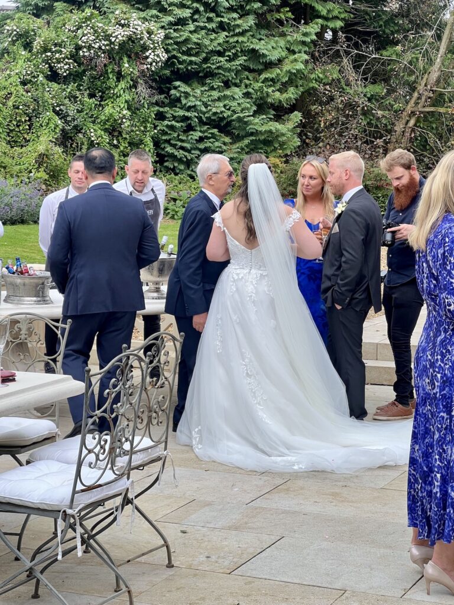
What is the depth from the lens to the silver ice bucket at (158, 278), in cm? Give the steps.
Edges: (162, 252), (149, 299)
Physical size across the line of sight ≈ 37.7 cm
Apparent size = √((162 − 149)² + (299 − 252)²) = 49 px
Focal length ≈ 810 px
Depth = focal length × physical size ÷ apparent size = 810 × 37.7 ÷ 49 = 623.2 cm
